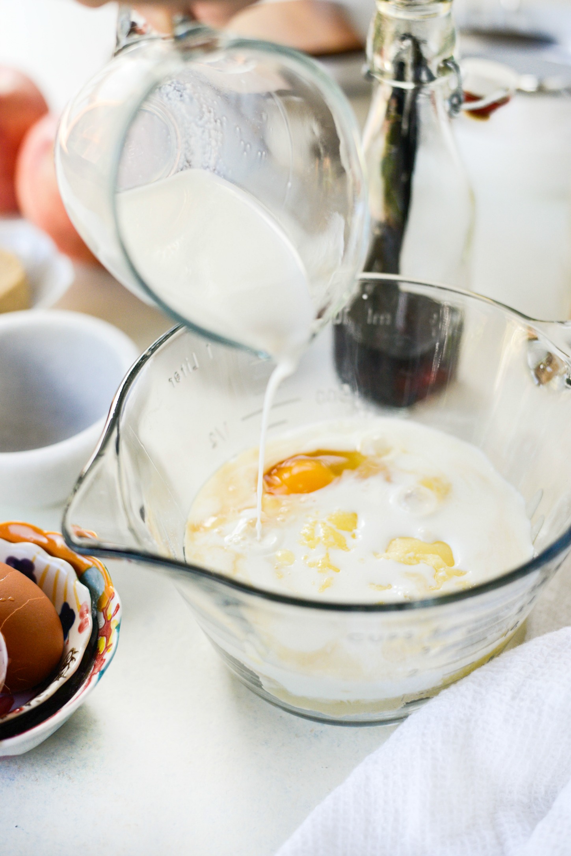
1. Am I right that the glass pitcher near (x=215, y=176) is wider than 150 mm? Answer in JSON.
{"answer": false}
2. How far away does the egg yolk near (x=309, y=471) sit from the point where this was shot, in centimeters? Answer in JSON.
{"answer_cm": 49.5}
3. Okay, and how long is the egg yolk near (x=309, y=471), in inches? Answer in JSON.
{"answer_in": 1.6}
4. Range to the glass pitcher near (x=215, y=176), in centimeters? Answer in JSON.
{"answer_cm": 43.5}
